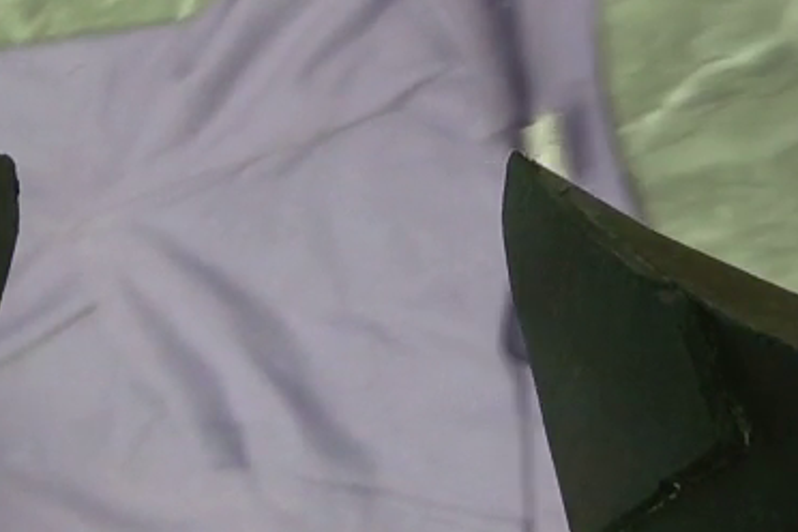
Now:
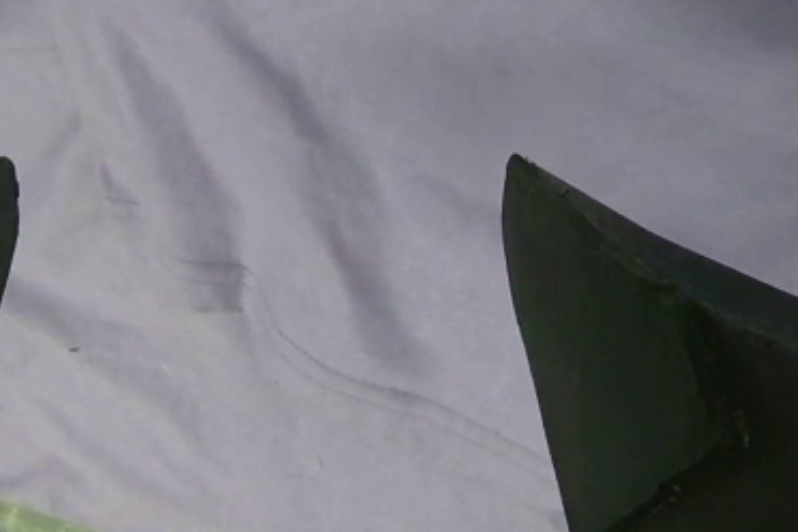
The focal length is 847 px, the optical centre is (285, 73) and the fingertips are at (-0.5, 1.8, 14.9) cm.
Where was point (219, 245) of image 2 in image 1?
[217, 410]
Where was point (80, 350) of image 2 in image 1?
out of view
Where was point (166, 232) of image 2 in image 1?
[183, 413]
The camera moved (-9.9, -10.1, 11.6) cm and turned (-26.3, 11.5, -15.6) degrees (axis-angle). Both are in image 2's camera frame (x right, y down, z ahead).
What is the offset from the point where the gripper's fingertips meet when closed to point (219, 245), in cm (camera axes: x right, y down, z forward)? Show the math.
In image 1: (217, 410)
Lens distortion: small
With the camera's turn undone = (217, 410) rotated by (26.3, -11.5, 15.6) degrees = (15, -40)
Disparity in y = -40 - 245 = -285 px
Pixels from centre = -40 - 73 = -113 px
Depth = (focal length * move down - pixels from centre * move ahead) / disparity = (847 * (-10.1) - (-113) * 11.6) / (-285) = (-8554.7 - (-1310.8)) / (-285) = -7243.9 / (-285) = 25.4 cm
Right of the camera = (x - centre x) * depth / focal length = (219 - 285) * 25.4 / 847 = -2.0 cm
Down from the camera = (y - centre y) * depth / focal length = (245 - 73) * 25.4 / 847 = 5.2 cm
Offset = (right, down, depth) - fingertips = (-2.0, 5.2, 25.4) - (-0.5, 1.8, 14.9) = (-1.5, 3.4, 10.5) cm
Between the fingers? no
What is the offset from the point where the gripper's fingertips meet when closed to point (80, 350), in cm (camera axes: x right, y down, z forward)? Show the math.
In image 1: out of view, so can't triangulate
Estimated depth ~ 31.4 cm
Right of the camera = (x - centre x) * depth / focal length = (80 - 285) * 31.4 / 847 = -7.6 cm
Down from the camera = (y - centre y) * depth / focal length = (350 - 73) * 31.4 / 847 = 10.3 cm
Offset = (right, down, depth) - fingertips = (-7.6, 10.3, 31.4) - (-0.5, 1.8, 14.9) = (-7.1, 8.5, 16.5) cm
Between the fingers? no
